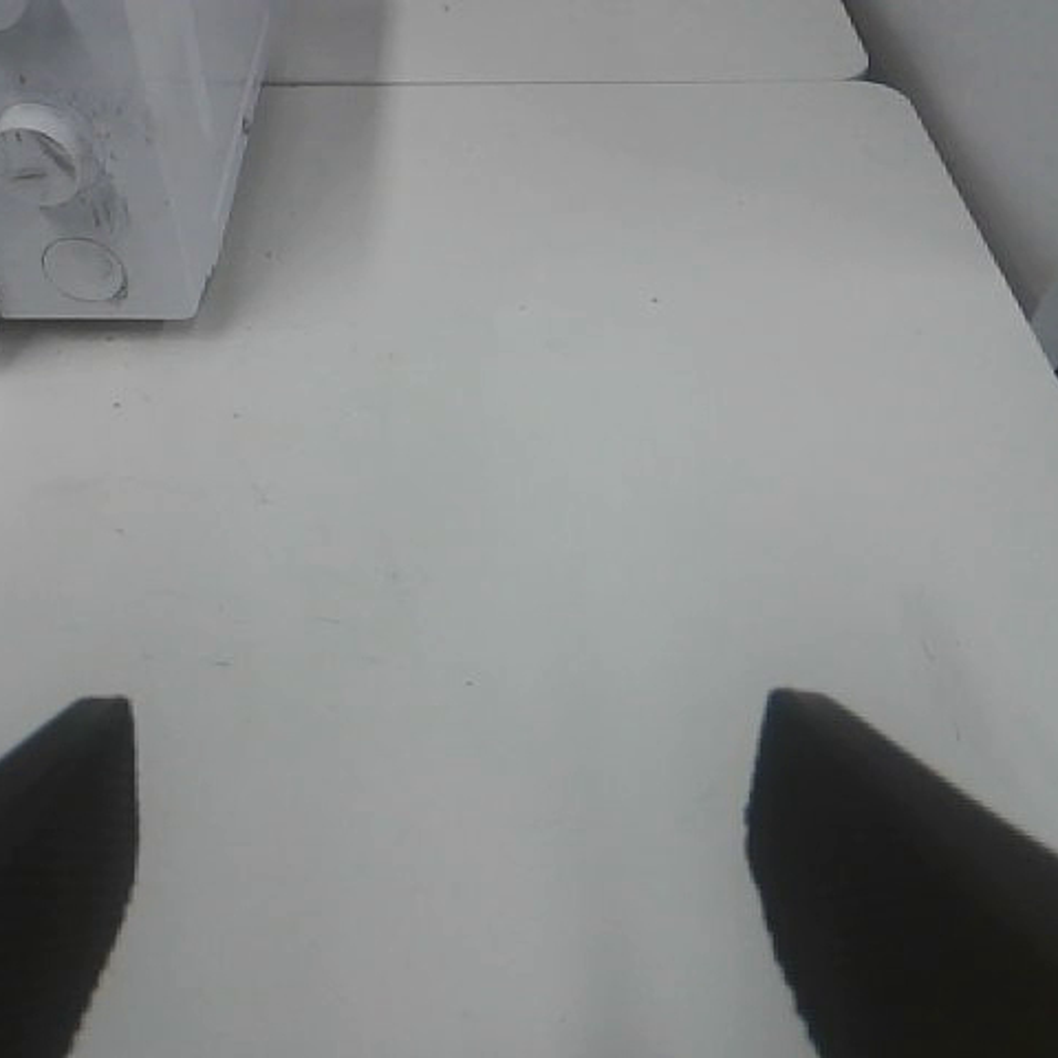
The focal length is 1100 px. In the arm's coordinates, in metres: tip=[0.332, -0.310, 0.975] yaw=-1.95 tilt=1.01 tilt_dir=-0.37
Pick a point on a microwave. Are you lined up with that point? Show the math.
Microwave: pixel (117, 133)
Spot straight below the gripper: below the image
Gap right in the image ≈ -0.127 m
Gap up in the image ≈ 0.338 m
Image right, in the arm's axes = (cos(yaw), sin(yaw)) = (cos(-1.95), sin(-1.95)) = (-0.370, -0.929)
Image up, in the arm's axes = (-sin(yaw), cos(yaw)) = (0.929, -0.370)
Move = gap right * image right + gap up * image up = -0.127 * (-0.370, -0.929) + 0.338 * (0.929, -0.370) = (0.361, -0.007) m
Target = tip + move = (0.332, -0.310) + (0.361, -0.007) = (0.693, -0.317) m
Distance to move = sqrt(0.361^2 + (-0.007)^2) = 0.361 m
Lined up (within 0.02 m)? 0.361 >= 0.02, so no
